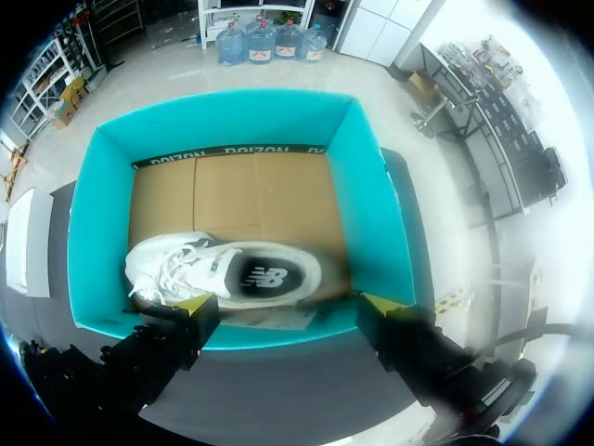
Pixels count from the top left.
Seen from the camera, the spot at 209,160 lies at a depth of 327 millimetres.
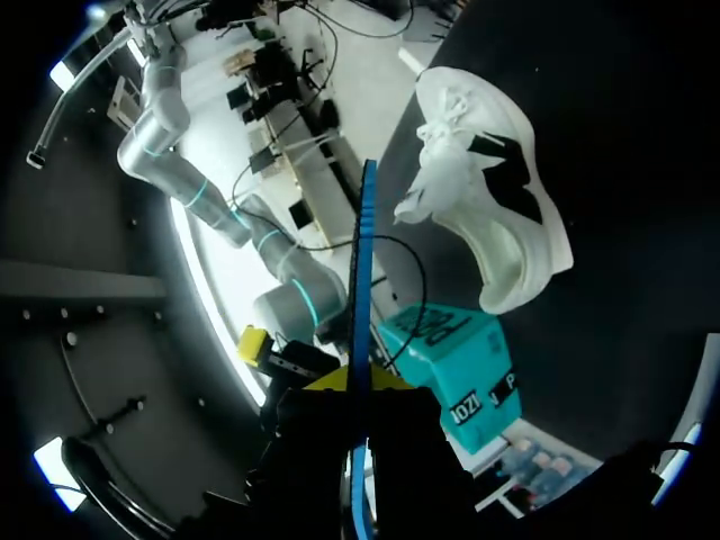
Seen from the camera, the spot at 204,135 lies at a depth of 2926 millimetres.
